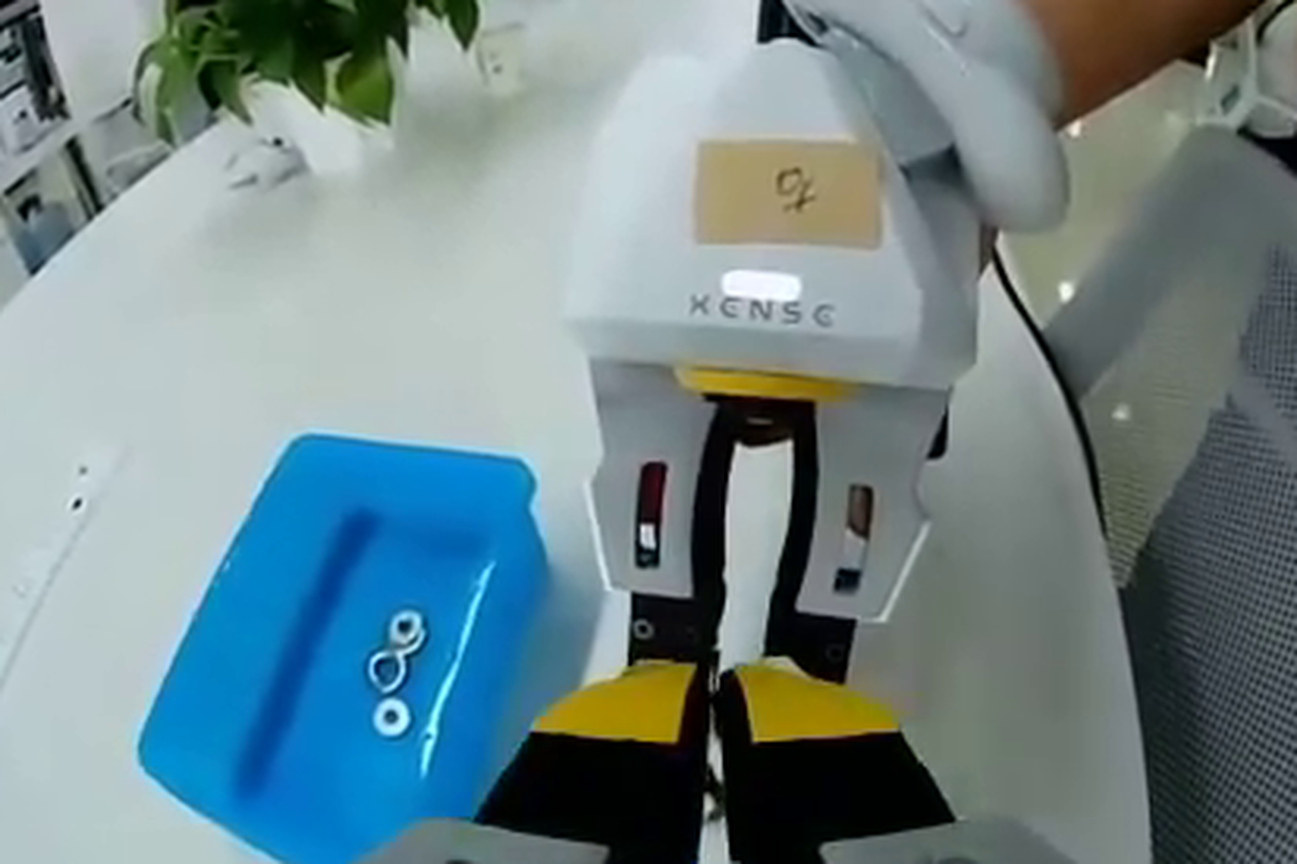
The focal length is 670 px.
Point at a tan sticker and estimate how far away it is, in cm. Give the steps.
Pixel: (764, 190)
Edge pixels: (695, 194), (877, 194)
Span in pixels = 877 − 695 = 182 px
True span ≈ 2.6 cm
Depth = focal length × true span / span in pixels = 670 × 2.6 / 182 = 9.6 cm
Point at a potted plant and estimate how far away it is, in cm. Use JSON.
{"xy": [296, 36], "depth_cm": 43.2}
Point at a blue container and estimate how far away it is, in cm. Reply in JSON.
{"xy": [359, 535], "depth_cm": 27.2}
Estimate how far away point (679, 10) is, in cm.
103.1
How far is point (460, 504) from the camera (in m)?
0.255
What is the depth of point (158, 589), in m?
0.243
